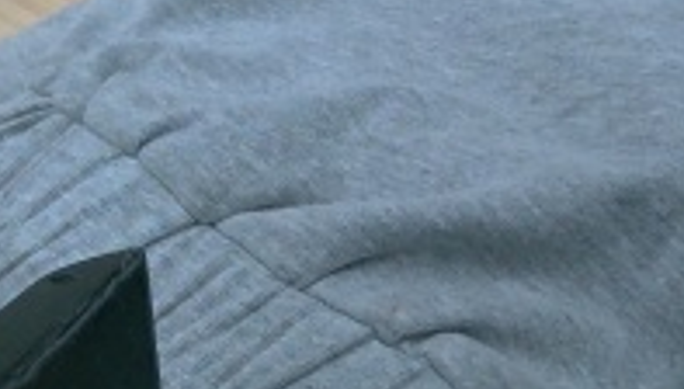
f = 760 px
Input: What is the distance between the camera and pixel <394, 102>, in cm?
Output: 15.7 centimetres
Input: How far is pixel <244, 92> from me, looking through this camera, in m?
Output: 0.174 metres
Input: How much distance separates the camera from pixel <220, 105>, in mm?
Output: 165 millimetres
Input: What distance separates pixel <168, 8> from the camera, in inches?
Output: 8.1 inches
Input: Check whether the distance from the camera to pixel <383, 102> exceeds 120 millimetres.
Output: yep
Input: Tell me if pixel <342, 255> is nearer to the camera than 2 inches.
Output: nope
